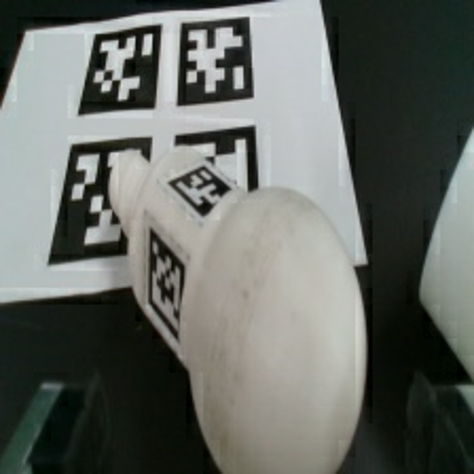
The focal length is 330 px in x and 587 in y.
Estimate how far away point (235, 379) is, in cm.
8.8
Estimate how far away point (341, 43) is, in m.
0.222
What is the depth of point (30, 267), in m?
0.170
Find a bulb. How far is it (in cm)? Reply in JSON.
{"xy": [257, 295], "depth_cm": 8.9}
